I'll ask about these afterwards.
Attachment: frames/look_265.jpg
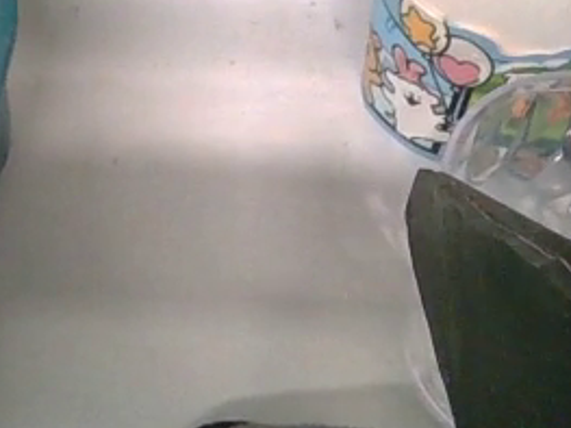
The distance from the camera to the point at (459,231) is 128 mm.
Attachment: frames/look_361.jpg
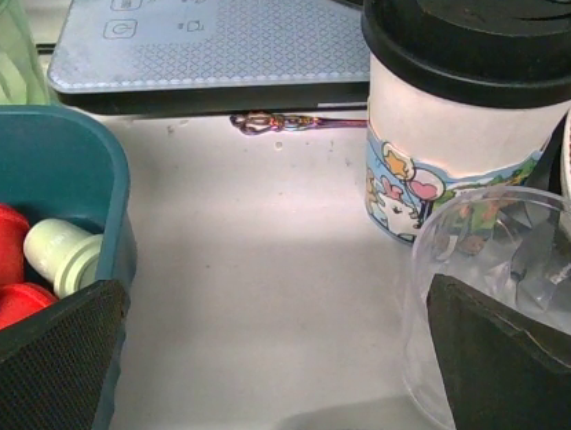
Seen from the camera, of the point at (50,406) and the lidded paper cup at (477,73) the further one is the lidded paper cup at (477,73).
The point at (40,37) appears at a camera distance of 376 mm.
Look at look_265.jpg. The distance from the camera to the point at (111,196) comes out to 259 mm.
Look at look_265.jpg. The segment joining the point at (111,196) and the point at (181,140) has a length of 30 mm.
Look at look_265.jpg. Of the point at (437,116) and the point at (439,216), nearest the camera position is the point at (439,216).
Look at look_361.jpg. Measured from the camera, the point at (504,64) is 168 mm away.
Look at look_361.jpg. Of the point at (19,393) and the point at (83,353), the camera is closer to the point at (19,393).
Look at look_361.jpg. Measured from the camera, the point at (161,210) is 282 mm away.
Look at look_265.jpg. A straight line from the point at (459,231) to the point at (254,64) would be 175 mm long.
